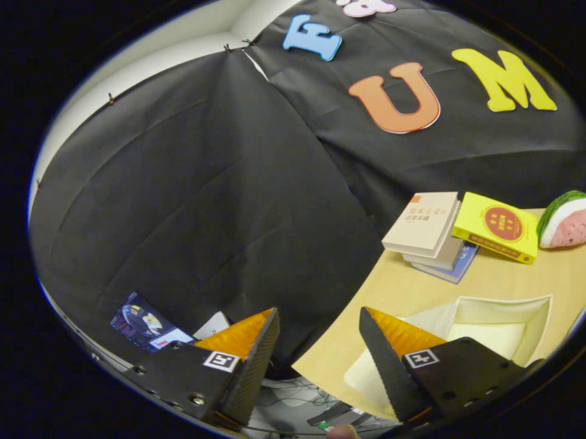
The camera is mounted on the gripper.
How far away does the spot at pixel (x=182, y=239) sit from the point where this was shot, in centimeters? 67.8cm
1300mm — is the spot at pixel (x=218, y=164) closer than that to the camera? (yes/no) yes
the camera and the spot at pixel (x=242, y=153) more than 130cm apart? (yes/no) no
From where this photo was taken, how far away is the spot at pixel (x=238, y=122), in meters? 0.680m
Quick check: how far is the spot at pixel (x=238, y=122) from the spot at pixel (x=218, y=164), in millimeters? 211mm
